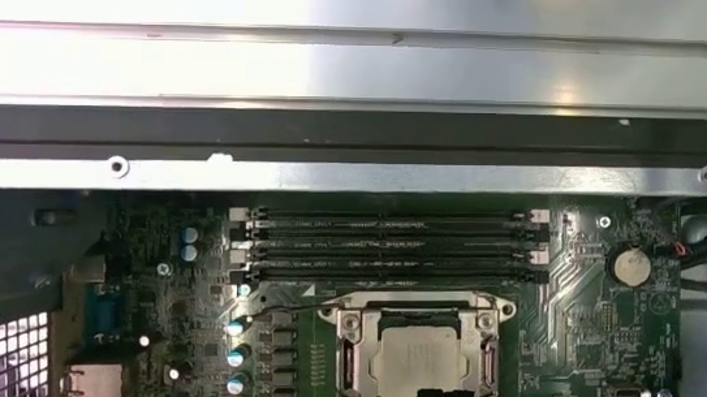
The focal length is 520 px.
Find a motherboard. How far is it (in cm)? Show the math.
Location: (263, 329)
Edges: (77, 355), (679, 355)
Size in pixels = 679 − 77 = 602 px
True size ≈ 30.3 cm
Distance = focal length × true size ÷ size in pixels = 520 × 30.3 ÷ 602 = 26.2 cm
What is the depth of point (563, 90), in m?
0.30
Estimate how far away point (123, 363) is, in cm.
23.3
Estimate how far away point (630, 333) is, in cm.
27.7
